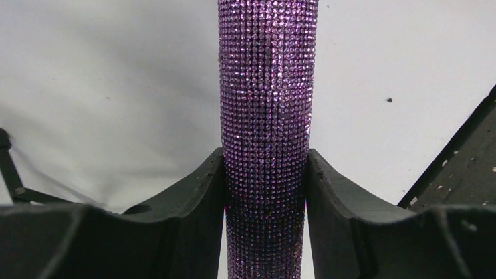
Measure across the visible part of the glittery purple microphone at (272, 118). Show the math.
Actual span: about 3.6 cm
Edges: (220, 118), (310, 118)
Span in the image = 310 - 220 = 90 px
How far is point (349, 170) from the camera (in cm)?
21.5
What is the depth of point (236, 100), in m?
0.109
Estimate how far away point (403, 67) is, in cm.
18.7
